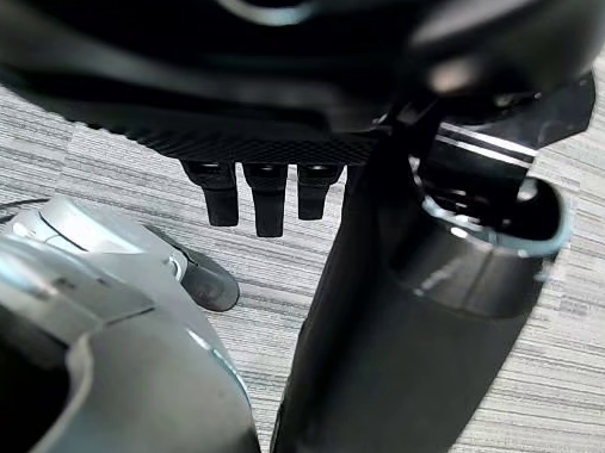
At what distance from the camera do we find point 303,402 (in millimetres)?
88

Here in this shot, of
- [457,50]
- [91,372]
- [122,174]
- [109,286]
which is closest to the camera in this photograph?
[457,50]

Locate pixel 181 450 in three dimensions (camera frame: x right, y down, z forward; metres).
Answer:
(-0.040, 0.074, 0.119)

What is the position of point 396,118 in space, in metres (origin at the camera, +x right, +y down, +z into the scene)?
(0.016, -0.019, 0.062)

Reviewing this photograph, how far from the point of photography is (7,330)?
11.4cm

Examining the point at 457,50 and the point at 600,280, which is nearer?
the point at 457,50

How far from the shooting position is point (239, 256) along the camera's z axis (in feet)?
2.000

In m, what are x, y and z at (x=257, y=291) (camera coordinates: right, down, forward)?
(-0.078, 0.111, 0.617)

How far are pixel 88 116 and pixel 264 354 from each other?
0.608 metres

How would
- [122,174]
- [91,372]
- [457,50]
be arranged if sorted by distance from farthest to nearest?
[122,174] → [91,372] → [457,50]

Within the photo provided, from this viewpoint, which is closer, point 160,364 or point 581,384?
point 160,364

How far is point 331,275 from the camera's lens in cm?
7.8

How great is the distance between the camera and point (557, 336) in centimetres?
73.9

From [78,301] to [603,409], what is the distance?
3.396ft

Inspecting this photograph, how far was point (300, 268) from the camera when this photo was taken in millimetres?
629

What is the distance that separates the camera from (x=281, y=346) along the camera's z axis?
62.4 centimetres

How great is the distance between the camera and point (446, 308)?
5.8cm

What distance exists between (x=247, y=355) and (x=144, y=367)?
0.510 meters

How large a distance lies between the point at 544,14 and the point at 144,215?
59.5 centimetres

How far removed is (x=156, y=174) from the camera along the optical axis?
1.888 feet

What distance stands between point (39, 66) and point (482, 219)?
0.229 ft

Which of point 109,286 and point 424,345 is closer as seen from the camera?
point 424,345

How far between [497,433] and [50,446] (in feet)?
2.814
